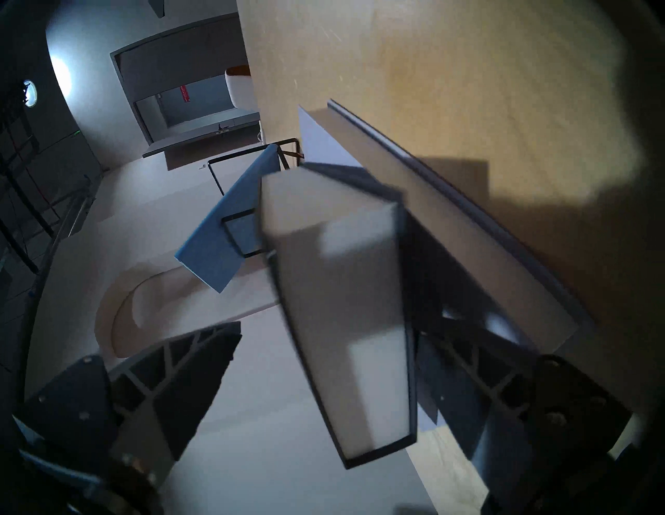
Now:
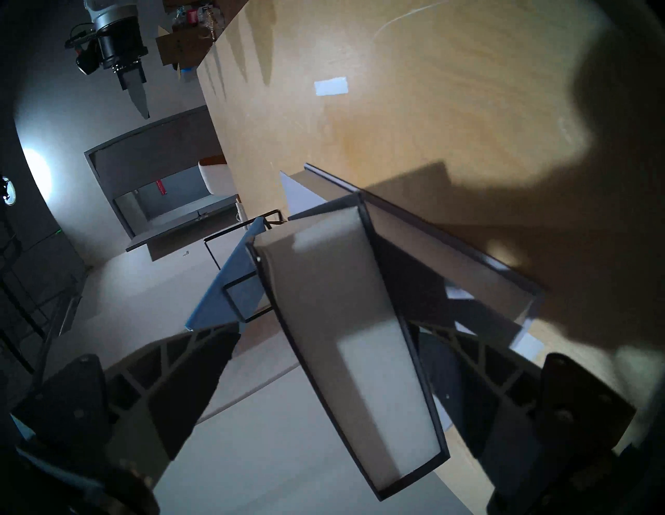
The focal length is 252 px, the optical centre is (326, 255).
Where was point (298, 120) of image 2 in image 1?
[335, 30]
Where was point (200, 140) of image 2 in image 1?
[230, 47]
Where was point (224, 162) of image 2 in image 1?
[249, 75]
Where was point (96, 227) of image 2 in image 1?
[115, 130]
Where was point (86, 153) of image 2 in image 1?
[112, 54]
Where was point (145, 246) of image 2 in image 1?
[162, 154]
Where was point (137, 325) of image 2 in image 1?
[147, 232]
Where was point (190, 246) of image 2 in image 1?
[207, 160]
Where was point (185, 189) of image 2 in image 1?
[209, 99]
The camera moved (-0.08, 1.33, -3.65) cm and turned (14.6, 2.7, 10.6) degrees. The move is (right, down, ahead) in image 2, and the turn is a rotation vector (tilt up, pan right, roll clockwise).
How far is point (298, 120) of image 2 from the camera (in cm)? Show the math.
Same point in image 1: (335, 30)
Lens distortion: too large to triangulate
Depth by eye: about 24.6 cm
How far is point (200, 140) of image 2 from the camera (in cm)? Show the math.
Same point in image 1: (230, 47)
Lens distortion: too large to triangulate
Depth by eye: about 357.1 cm
